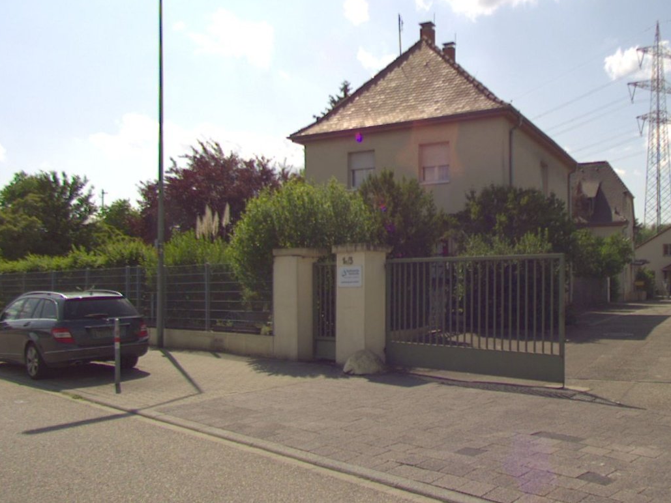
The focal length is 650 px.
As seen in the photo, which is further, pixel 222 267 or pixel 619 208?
pixel 619 208

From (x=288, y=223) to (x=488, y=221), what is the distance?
9431 millimetres

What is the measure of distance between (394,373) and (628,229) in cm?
4871

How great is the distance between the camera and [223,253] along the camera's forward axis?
56.4 ft

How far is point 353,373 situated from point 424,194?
7.26 metres

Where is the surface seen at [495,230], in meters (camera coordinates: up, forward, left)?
(0.59, 19.02, -4.80)

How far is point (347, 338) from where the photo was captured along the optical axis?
13946 millimetres

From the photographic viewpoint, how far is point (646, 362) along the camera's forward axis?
1170cm

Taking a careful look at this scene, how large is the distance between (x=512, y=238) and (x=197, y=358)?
996 centimetres

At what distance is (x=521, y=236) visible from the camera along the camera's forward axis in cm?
1945

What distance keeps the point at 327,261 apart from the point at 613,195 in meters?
45.5

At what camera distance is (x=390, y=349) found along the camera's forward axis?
11338 mm

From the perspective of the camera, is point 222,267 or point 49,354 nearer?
point 49,354

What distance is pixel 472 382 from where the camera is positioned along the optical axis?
32.0 feet

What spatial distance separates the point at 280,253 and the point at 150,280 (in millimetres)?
7422

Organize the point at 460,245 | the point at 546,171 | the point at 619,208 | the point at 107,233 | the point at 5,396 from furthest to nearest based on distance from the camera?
the point at 107,233
the point at 619,208
the point at 546,171
the point at 460,245
the point at 5,396

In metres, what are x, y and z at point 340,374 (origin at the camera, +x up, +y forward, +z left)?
(-1.97, 10.68, -0.09)

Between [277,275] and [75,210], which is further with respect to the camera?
[75,210]

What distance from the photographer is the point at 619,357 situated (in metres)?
12.5

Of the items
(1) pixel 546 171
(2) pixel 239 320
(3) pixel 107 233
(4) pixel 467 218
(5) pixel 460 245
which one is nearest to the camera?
(2) pixel 239 320

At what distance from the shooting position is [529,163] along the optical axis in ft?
80.4

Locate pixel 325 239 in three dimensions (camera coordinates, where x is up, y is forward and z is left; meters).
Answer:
(0.26, 14.27, 0.18)

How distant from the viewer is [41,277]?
76.7ft
